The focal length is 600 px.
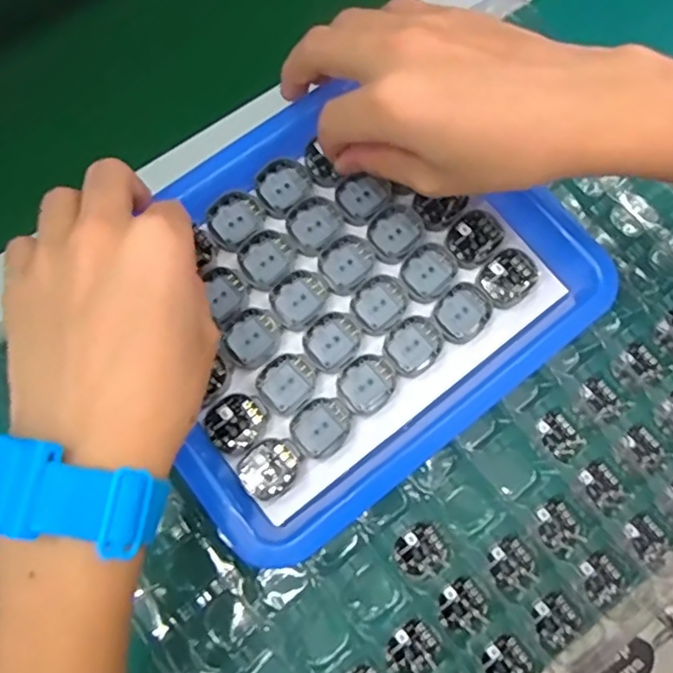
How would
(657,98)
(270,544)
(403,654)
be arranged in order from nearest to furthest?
(657,98) < (270,544) < (403,654)

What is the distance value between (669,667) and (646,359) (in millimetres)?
164

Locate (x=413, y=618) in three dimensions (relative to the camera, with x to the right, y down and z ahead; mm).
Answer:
(37, 135, 289)

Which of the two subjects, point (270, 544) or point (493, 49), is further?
point (270, 544)

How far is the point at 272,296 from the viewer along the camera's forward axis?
290mm

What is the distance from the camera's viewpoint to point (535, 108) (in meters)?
0.217

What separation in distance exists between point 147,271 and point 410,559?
18.8 centimetres

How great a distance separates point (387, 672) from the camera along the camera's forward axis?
11.01 inches

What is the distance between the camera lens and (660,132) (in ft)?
0.718

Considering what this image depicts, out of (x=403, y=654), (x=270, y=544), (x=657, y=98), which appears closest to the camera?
(x=657, y=98)

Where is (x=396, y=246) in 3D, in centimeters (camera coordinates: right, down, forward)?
(3.0, -4.5, 30.0)

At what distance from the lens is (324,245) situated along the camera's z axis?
0.298 meters

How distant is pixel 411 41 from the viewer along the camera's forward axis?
22.8 cm

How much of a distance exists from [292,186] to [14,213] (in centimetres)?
115.4

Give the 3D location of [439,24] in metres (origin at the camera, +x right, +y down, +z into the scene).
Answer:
(0.040, -0.121, 0.234)

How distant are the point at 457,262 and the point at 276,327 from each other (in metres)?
0.094

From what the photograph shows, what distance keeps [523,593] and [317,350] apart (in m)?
0.153

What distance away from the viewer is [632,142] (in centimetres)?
22.0

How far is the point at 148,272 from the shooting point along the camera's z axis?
200 millimetres

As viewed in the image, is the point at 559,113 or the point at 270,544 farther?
the point at 270,544

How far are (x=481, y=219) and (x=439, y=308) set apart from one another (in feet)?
0.166

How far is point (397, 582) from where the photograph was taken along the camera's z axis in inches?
11.54
